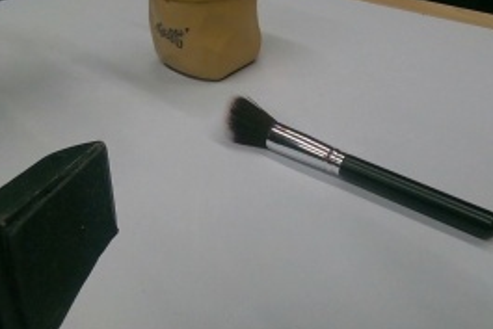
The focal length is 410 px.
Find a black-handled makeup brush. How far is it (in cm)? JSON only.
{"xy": [356, 170], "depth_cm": 19.6}
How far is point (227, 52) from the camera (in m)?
0.282
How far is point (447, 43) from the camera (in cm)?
33.2
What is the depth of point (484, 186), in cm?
20.1
